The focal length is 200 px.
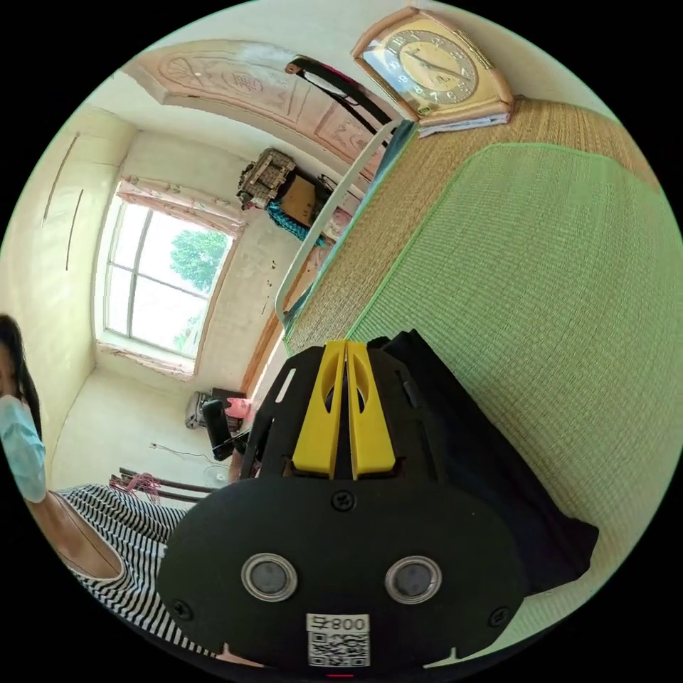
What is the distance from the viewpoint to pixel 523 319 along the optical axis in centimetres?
15.7

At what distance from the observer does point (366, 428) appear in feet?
0.23

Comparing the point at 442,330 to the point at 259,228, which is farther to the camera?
the point at 259,228

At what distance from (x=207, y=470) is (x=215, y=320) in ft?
7.71

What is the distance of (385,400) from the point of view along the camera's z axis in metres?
0.08

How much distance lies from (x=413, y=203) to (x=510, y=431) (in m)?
0.43

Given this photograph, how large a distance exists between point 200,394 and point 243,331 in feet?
5.06

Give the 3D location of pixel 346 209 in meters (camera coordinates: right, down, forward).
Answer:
(0.020, -1.213, 1.554)

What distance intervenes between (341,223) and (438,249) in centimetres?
161.7

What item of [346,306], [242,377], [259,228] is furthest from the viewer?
[242,377]

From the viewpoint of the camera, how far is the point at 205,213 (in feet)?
5.53

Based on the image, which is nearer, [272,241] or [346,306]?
[346,306]

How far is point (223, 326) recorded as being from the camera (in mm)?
2557

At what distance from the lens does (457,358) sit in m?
0.21

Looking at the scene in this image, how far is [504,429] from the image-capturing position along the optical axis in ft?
0.48

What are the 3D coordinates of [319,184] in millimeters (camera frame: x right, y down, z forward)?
(-225, -1458, 1469)

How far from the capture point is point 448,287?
24.3 centimetres

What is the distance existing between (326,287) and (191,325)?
3031 mm

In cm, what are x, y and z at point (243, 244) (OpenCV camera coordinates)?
(-122.4, -123.3, 209.2)

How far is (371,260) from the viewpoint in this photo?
0.41 metres

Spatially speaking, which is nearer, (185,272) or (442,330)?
(442,330)

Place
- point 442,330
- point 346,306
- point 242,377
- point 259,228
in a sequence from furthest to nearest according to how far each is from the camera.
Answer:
point 242,377
point 259,228
point 346,306
point 442,330

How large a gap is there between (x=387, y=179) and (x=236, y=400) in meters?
3.14
